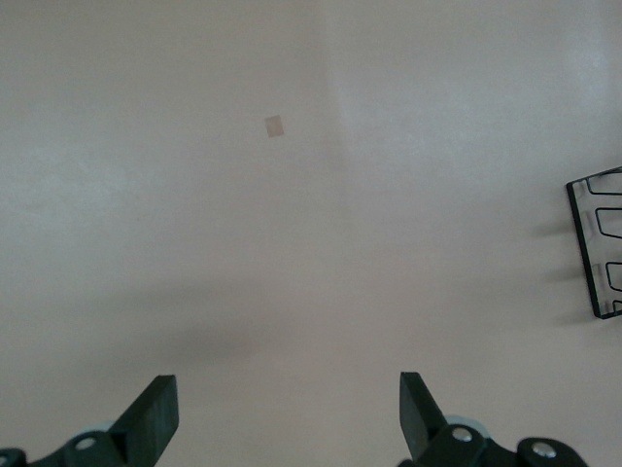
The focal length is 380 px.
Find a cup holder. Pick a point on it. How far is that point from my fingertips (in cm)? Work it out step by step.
Where the fingertips would meet: pixel (290, 380), depth ≈ 16.4 cm
Cup holder: pixel (596, 243), depth ≈ 59.0 cm
Forward = object depth - fingertip depth = 59.0 - 16.4 = 42.6 cm
Right of the fingertips ≈ 45.6 cm
Down from the fingertips ≈ -5.3 cm
Straight-line distance = √(forward² + right² + down²) = √(42.6² + 45.6² + (-5.3)²) = 62.6 cm
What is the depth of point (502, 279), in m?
0.593
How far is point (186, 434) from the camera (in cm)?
60.9
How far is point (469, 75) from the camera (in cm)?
56.3
